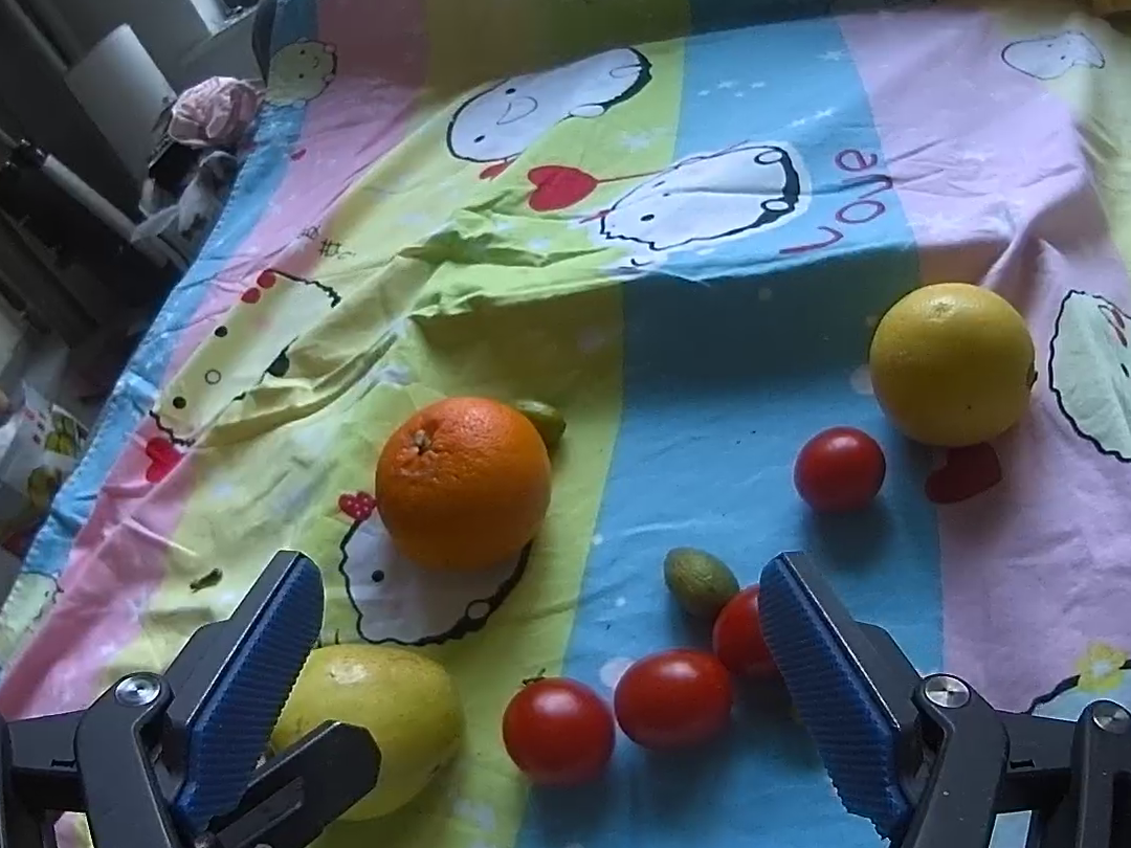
Prompt: Locate an orange with one point.
Response: [463, 483]

Prompt: Locate any yellow citrus and estimate the distance from the camera (centimeters).
Response: [953, 363], 16.3cm

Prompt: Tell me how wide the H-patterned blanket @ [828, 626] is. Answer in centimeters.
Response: I can't see the H-patterned blanket here.

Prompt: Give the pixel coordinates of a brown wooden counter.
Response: There isn't a brown wooden counter in this view.

